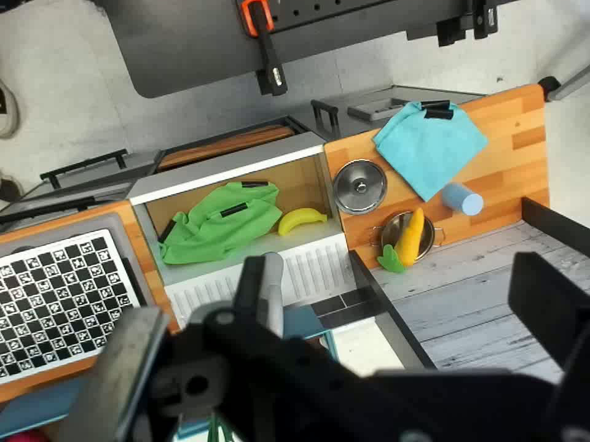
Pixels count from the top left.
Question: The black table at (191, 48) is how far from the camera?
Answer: About 53.6 cm from the camera.

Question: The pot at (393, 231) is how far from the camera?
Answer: About 77.5 cm from the camera.

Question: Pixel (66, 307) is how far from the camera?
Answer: About 72.3 cm from the camera.

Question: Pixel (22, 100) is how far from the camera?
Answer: About 118.5 cm from the camera.

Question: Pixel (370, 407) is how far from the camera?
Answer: About 7.5 cm from the camera.

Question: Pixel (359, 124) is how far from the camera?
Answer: About 82.5 cm from the camera.

